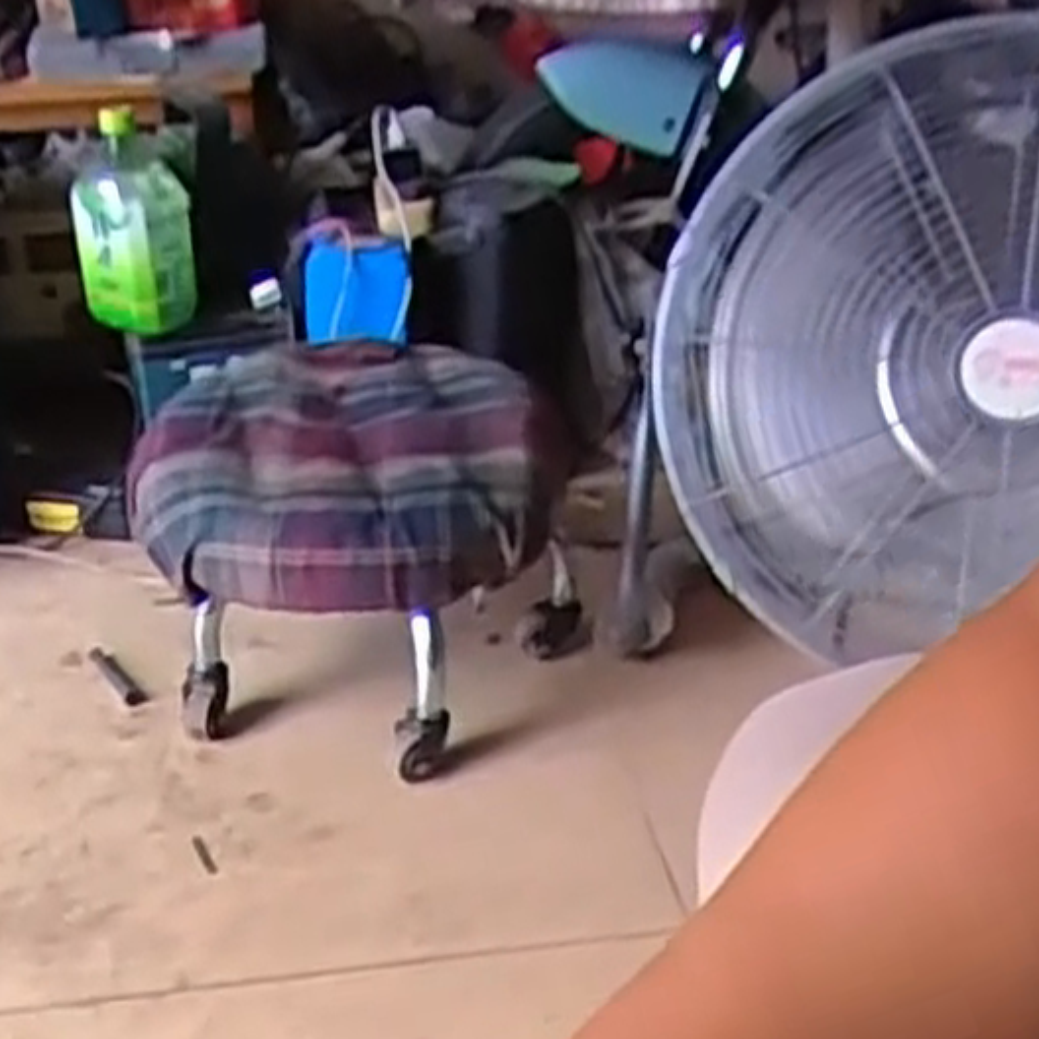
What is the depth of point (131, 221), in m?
1.339
